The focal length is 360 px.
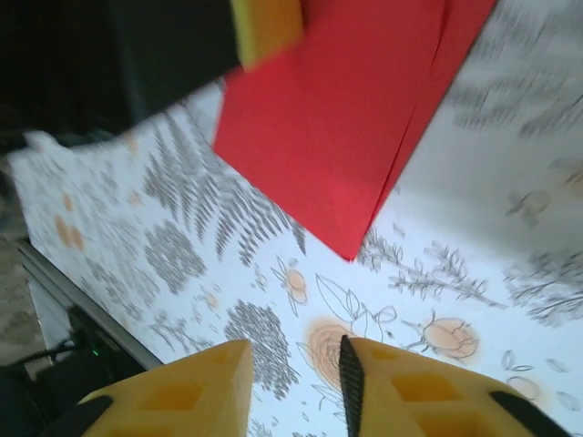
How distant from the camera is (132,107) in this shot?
0.313ft

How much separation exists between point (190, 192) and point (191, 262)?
5.0cm

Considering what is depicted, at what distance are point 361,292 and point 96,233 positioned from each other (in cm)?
27.9

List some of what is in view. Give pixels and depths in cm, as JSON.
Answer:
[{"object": "sheet", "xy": [337, 127], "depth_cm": 13.7}]

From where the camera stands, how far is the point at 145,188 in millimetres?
247

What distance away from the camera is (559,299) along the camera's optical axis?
4.12 inches

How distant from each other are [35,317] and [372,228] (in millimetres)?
706

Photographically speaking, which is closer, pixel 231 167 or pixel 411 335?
pixel 411 335

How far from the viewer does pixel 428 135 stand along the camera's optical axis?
0.117 m

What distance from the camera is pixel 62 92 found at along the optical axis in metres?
0.093

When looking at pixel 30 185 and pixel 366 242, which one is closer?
pixel 366 242

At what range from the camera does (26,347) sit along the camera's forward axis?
62.5 centimetres

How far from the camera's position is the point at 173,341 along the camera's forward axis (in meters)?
0.287

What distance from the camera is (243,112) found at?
0.167 m

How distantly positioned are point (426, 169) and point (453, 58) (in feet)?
0.114

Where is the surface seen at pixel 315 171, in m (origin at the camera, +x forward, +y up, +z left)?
(0.150, 0.020, -0.009)

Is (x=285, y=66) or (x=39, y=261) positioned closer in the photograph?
(x=285, y=66)

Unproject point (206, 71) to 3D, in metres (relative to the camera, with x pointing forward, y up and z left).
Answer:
(0.096, 0.040, 0.024)
